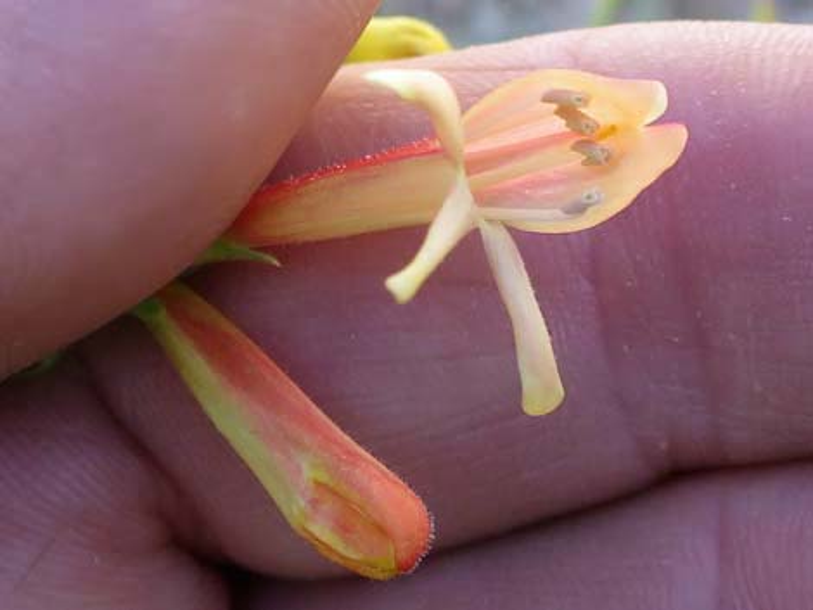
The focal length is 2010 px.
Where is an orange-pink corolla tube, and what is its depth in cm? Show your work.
Pixel: (486, 184)
Endpoints: (230, 239), (684, 139)
Span in pixels = √((684 − 230)² + (239 − 139)²) = 465 px
Physical span ≈ 2.2 cm
Distance = focal length × physical span ÷ span in pixels = 2010 × 2.2 ÷ 465 = 9.5 cm
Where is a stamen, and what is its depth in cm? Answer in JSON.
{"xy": [566, 97], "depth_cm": 9.3}
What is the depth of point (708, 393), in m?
0.116
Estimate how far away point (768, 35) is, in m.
0.116
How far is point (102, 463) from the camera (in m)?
0.113
